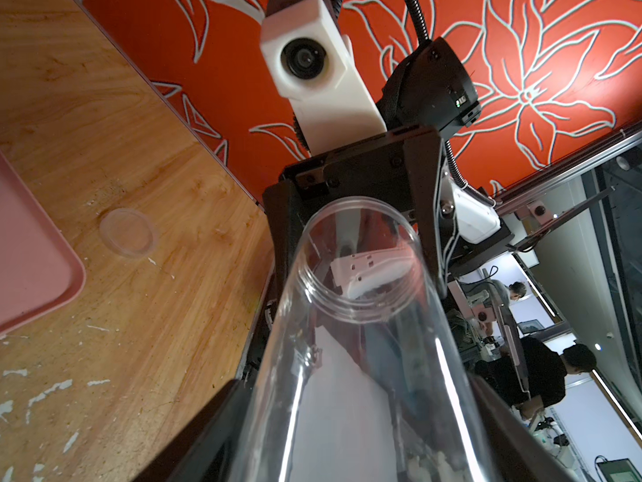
the pink tray @ 23,255 side-to-side offset:
318 mm left
end effector to the pink tray @ 23,255 axial:
182 mm
